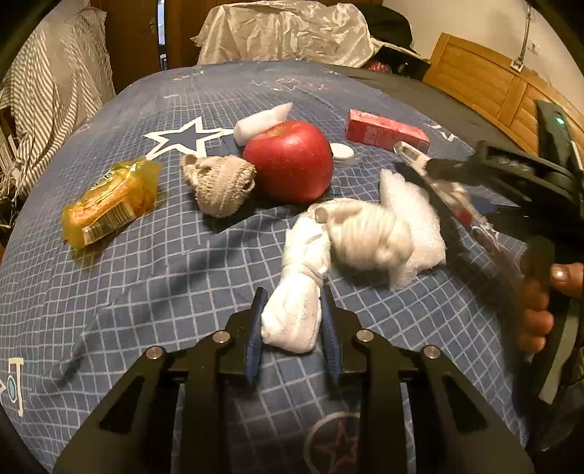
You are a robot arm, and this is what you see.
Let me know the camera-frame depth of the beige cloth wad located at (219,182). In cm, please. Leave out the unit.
14.5
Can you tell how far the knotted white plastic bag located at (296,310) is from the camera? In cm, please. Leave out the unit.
10.5
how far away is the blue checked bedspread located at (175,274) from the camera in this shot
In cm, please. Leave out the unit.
12.5
